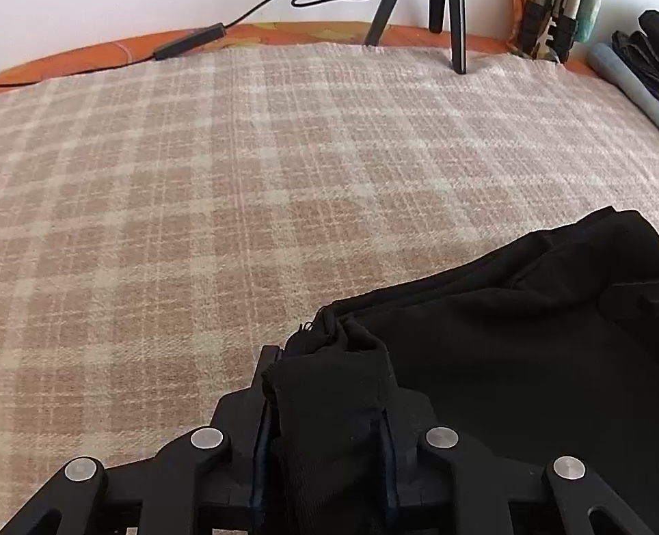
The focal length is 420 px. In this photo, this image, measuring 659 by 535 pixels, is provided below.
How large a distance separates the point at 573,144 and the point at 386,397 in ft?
1.012

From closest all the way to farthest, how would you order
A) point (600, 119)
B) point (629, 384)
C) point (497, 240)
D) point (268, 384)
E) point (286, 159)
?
point (268, 384) → point (629, 384) → point (497, 240) → point (286, 159) → point (600, 119)

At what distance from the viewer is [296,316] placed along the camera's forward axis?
175mm

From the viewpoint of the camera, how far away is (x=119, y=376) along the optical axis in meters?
0.149

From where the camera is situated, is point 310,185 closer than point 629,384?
No

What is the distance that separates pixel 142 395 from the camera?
14.6cm

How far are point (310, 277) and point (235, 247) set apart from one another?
1.53 inches

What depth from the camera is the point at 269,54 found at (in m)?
0.325

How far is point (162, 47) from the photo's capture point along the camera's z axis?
12.54 inches

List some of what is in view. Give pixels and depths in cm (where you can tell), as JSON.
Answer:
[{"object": "pants", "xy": [504, 343]}, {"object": "bed", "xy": [196, 179], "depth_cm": 22.2}]

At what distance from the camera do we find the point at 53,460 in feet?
0.404

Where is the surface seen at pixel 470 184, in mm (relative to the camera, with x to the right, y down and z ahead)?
(85, -49, 241)

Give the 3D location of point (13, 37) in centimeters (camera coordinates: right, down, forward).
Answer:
(-35.6, -25.3, 31.8)

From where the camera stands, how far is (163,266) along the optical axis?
0.184 meters

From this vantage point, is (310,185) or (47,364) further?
(310,185)

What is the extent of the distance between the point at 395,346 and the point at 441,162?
0.153 meters

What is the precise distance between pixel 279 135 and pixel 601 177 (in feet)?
0.806

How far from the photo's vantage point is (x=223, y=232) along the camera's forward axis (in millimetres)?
199
